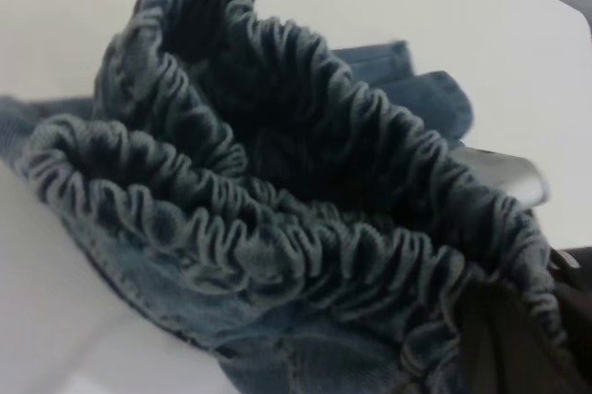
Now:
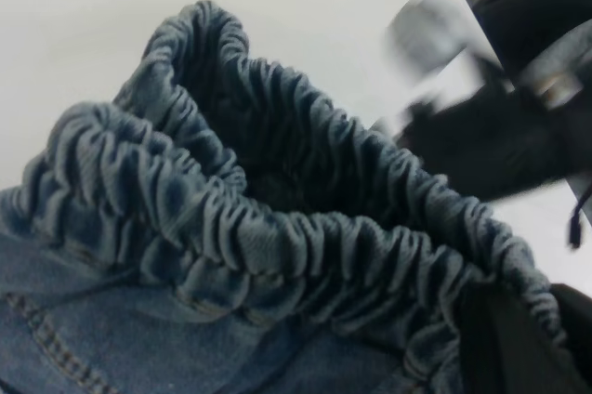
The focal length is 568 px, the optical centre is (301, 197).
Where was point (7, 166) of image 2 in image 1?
[305, 15]
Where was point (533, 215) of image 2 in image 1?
out of view
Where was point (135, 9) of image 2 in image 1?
out of view
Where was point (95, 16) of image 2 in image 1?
out of view
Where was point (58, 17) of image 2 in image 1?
out of view
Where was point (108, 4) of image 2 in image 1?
out of view
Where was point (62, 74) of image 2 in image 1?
out of view
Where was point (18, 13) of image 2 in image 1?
out of view
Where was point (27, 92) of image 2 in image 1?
out of view
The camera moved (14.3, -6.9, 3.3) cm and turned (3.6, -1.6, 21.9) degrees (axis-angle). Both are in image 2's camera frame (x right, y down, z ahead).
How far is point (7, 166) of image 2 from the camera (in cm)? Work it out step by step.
In image 1: (305, 15)
Lens distortion: small
Corrected for the turn = (305, 15) rotated by (-3.6, 1.6, -21.9) degrees = (260, 61)
Disparity in x = 260 - 7 = 253 px
Pixels from centre = 260 - 301 = -41 px
Depth = (focal length * move right - pixels from centre * move ahead) / disparity = (568 * 14.3 - (-41) * 3.3) / 253 = (8122.4 - (-135.3)) / 253 = 8257.7 / 253 = 32.6 cm
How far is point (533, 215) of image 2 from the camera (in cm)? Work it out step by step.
In image 1: out of view, so can't triangulate
Estimated depth ~ 52.1 cm
